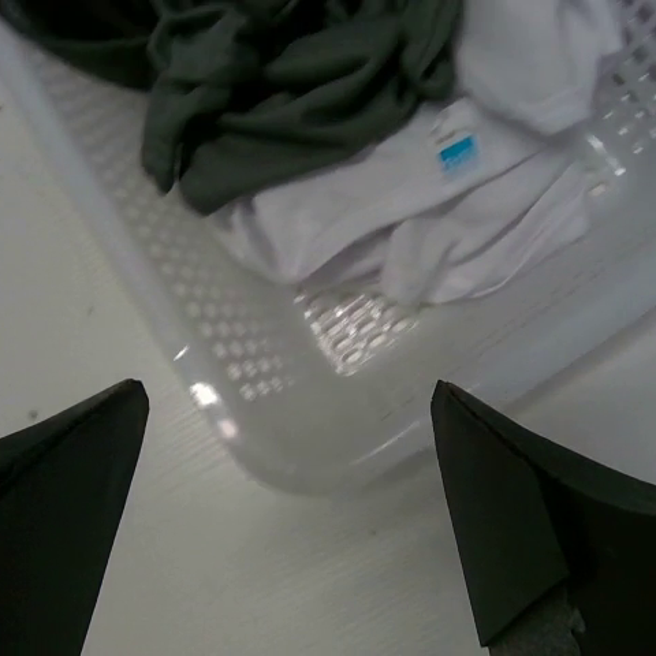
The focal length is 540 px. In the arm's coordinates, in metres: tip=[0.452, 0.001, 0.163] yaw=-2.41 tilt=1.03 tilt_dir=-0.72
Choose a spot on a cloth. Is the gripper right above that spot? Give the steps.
Cloth: at (530, 58)
Spot straight below the gripper: (345, 400)
Offset right in the image ≈ 0.083 m
Offset up in the image ≈ 0.134 m
Image right, in the arm's axes = (cos(yaw), sin(yaw)) = (cos(-2.41), sin(-2.41)) = (-0.744, -0.668)
Image up, in the arm's axes = (-sin(yaw), cos(yaw)) = (0.668, -0.744)
Move = offset right · image right + offset up · image up = 0.083 · (-0.744, -0.668) + 0.134 · (0.668, -0.744) = (0.028, -0.155) m
Target = tip + move = (0.452, 0.001) + (0.028, -0.155) = (0.480, -0.154) m
Distance to move = √(0.028² + (-0.155)²) = 0.158 m
Lined up (within 0.02 m)? 0.158 ≥ 0.02, so no
